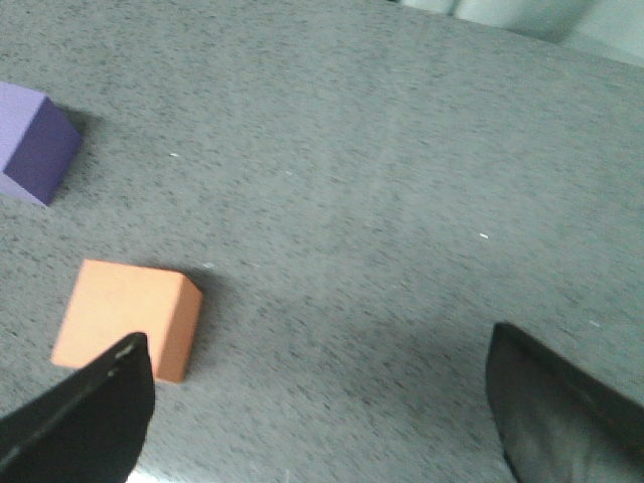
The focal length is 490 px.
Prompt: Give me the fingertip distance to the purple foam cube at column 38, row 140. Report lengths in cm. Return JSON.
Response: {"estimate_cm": 30.3}

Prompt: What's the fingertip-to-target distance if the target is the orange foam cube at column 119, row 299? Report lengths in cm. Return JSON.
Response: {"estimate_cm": 20.7}

